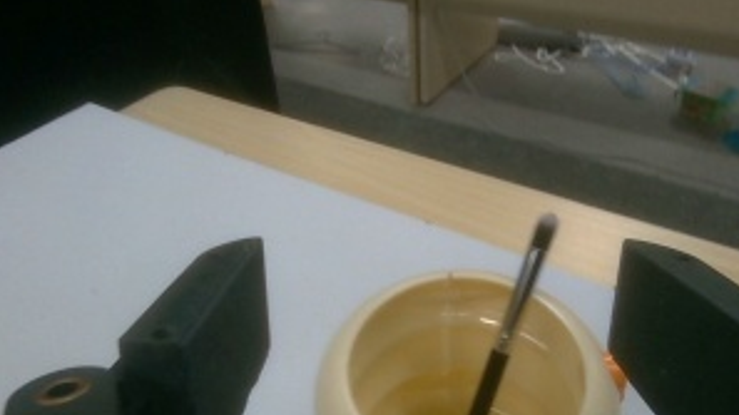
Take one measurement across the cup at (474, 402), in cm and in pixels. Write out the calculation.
Physical span ≈ 9.8 cm
Edge pixels: (317, 402), (618, 402)
Span in the image = 618 - 317 = 301 px
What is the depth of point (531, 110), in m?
1.799
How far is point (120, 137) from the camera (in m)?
0.495
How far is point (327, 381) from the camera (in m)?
0.186
